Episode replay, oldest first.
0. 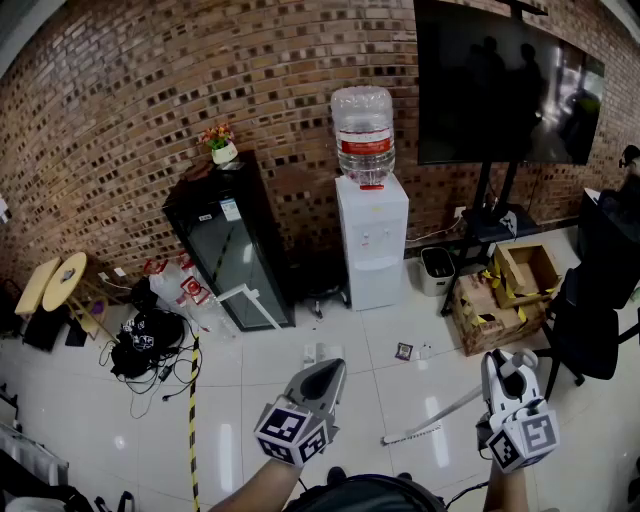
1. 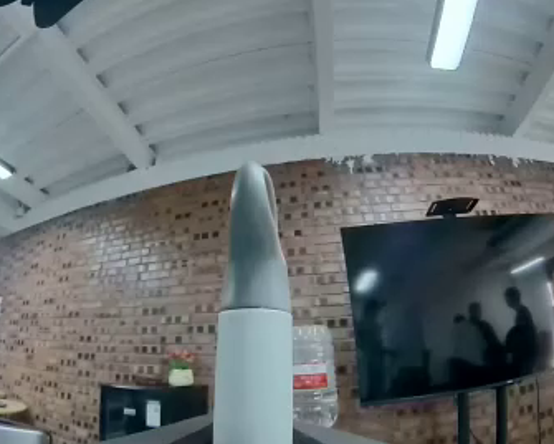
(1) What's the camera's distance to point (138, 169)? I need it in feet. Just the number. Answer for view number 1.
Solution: 7.1
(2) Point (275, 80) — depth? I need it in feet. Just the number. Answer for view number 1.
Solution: 6.1
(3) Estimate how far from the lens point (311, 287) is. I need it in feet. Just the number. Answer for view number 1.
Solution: 4.6
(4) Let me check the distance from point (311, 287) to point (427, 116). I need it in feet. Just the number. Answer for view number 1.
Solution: 6.2
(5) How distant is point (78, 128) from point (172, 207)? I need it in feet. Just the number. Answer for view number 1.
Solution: 4.1
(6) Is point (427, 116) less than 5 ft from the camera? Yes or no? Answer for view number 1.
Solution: No
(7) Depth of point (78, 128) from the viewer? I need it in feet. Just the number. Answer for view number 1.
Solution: 6.1
